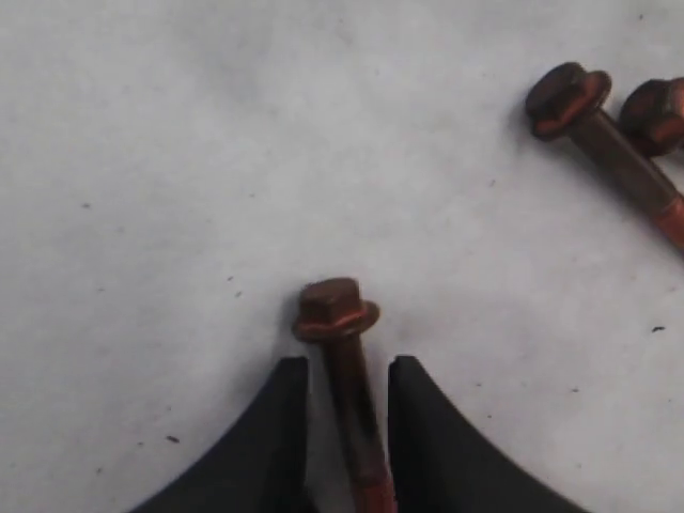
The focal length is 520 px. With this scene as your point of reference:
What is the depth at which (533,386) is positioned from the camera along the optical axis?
0.14 metres

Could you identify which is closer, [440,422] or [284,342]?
[440,422]

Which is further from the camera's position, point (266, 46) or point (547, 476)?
point (547, 476)

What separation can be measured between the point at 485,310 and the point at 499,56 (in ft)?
0.21

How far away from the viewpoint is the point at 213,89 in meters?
0.12

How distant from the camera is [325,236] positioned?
0.419 feet

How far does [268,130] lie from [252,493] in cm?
8.1

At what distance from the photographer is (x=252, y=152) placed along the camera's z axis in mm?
122

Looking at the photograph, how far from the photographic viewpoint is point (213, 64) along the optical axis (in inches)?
4.68

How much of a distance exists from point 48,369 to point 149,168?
0.165 feet

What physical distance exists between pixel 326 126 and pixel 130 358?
71 mm

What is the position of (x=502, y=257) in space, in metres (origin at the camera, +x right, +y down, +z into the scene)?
(0.041, 0.007, 0.137)

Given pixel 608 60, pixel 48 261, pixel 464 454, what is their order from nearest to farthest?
1. pixel 464 454
2. pixel 48 261
3. pixel 608 60

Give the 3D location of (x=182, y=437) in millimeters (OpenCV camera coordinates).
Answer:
(-39, 49, 126)

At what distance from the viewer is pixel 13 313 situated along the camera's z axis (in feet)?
0.38

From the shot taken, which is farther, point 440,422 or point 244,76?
point 244,76

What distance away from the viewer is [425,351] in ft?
0.45

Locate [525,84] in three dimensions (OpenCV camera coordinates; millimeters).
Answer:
(45, -37, 134)

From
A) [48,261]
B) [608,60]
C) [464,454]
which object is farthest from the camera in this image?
[608,60]

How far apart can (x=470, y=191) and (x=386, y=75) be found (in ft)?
0.12

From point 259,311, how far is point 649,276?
0.350 feet

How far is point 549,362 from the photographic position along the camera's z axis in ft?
0.47

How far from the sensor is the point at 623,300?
0.478 feet
